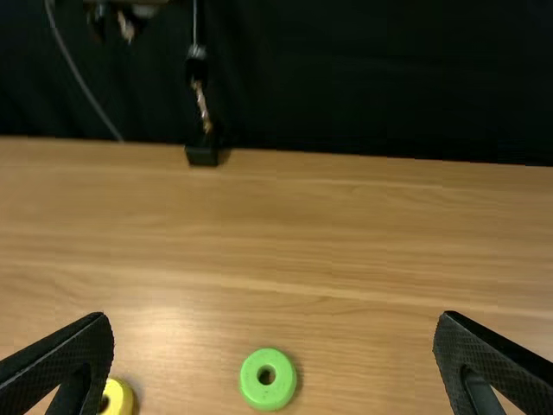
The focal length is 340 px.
more distant of the surface at (123, 290) / the surface at (325, 24): the surface at (325, 24)
depth margin the surface at (20, 75) over the surface at (111, 264): 210 mm
depth reading for the surface at (446, 182): 466 mm
the surface at (123, 290) / the surface at (446, 182) distance: 444 mm
the surface at (188, 152) observed depth: 509 mm
the surface at (188, 152) to the surface at (111, 264) dist: 195 mm
measured depth of the surface at (72, 224): 465 mm
